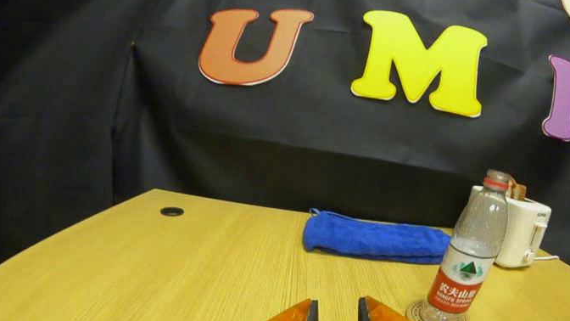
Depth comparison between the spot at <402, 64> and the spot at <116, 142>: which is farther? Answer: The spot at <116, 142> is the more distant one.
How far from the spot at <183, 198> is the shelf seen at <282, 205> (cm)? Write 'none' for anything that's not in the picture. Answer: none
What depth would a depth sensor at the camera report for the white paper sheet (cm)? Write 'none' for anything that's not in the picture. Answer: none
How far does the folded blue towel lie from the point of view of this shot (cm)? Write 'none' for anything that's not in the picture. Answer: It's 45.6 centimeters away.
